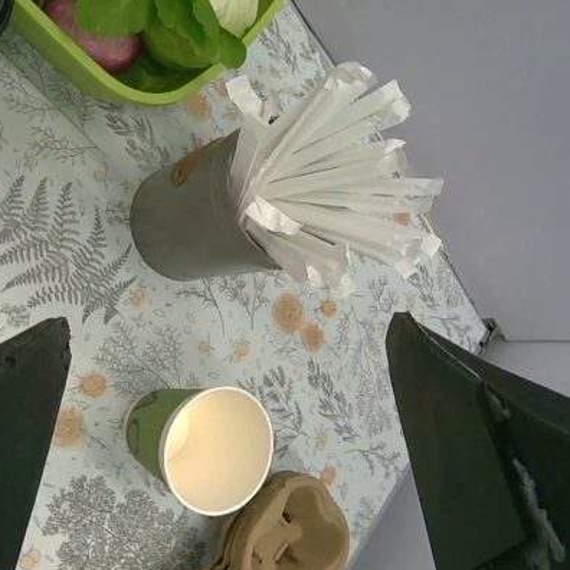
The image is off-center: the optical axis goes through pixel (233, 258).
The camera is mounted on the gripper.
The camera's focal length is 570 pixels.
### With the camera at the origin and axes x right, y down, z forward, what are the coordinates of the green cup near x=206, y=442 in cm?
-2.0, 13.4, 41.2

